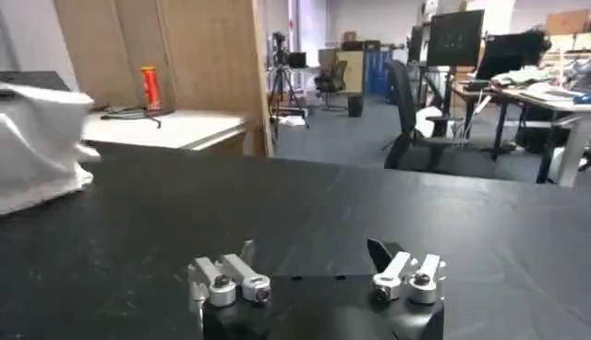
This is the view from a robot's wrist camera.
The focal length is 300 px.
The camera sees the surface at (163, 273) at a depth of 0.349 metres.
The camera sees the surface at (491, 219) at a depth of 0.437 metres.
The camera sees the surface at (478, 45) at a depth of 1.996 metres.
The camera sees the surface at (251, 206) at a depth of 0.505 metres.
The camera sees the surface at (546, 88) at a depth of 1.580 metres.
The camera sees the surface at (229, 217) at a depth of 0.472 metres.
